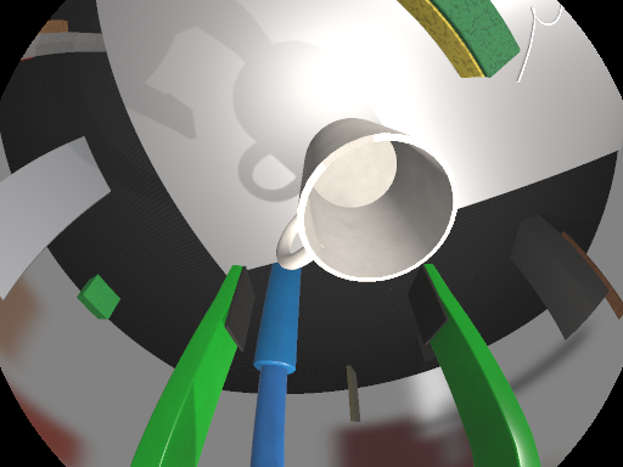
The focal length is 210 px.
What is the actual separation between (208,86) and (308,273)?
133.2 centimetres

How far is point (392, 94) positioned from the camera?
128mm

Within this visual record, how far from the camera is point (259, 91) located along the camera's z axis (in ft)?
0.424

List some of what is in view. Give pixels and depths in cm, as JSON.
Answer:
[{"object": "mug", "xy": [369, 203], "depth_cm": 17.8}]

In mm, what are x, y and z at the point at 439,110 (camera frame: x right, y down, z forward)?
(106, -102, 131)

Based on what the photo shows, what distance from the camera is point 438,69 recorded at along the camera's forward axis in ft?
0.363

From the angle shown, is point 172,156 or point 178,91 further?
point 172,156

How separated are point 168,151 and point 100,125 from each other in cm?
151.2

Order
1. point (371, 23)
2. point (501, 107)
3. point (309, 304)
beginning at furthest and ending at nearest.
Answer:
point (309, 304)
point (501, 107)
point (371, 23)

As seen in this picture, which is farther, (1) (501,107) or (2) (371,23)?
(1) (501,107)

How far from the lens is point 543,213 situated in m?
1.073

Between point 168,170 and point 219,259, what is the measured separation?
4.43 inches

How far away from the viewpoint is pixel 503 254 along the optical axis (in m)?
1.334

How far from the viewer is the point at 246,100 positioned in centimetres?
13.2

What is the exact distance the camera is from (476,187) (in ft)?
0.551

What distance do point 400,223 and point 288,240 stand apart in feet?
0.264

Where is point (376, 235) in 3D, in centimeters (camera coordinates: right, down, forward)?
(4.6, 0.1, 14.3)

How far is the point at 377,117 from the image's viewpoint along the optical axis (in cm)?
14.0
